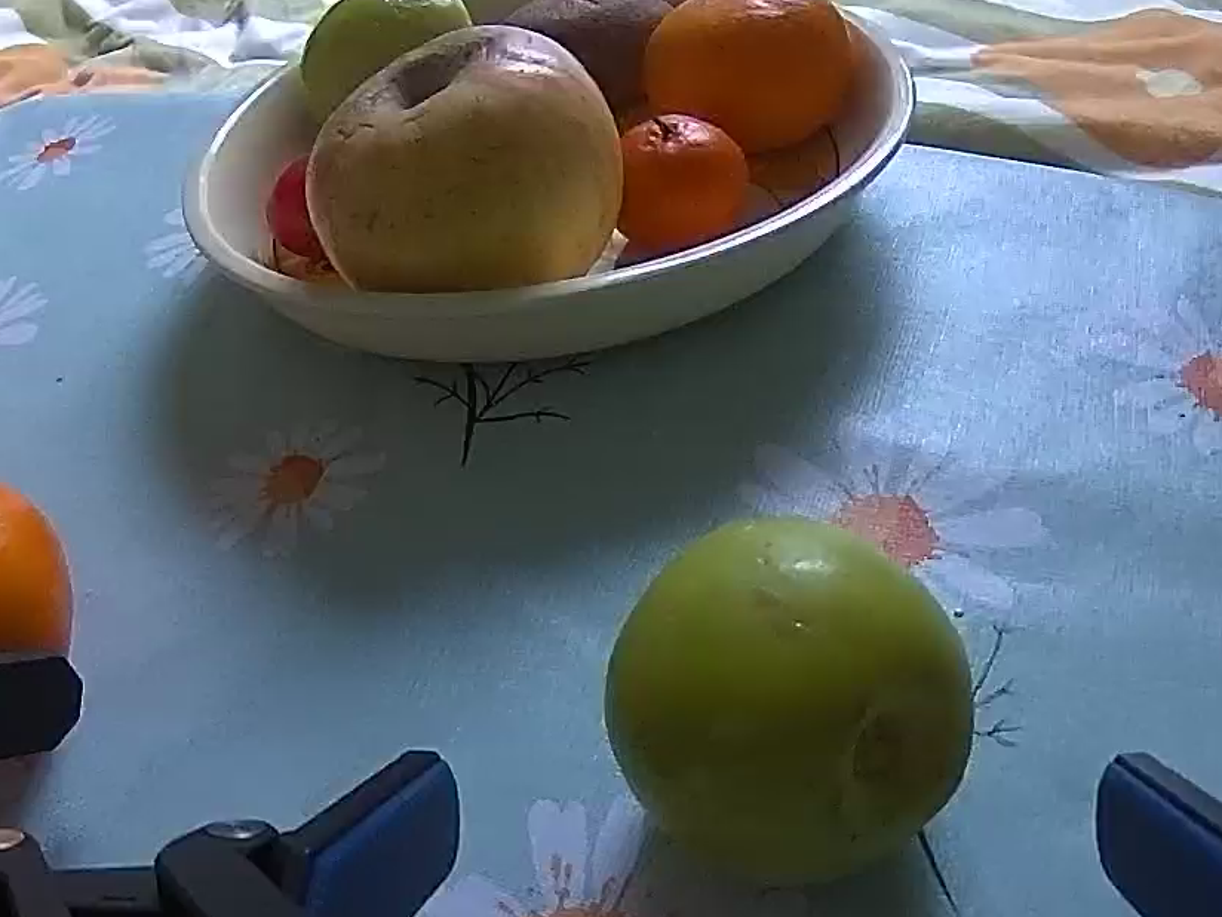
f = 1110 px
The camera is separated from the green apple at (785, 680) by 11.8 centimeters.
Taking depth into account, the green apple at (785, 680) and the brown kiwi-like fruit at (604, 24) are 24.9 centimeters apart.
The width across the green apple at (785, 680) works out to 4.2 centimeters.
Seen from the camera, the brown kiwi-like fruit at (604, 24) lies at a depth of 30.2 centimeters.
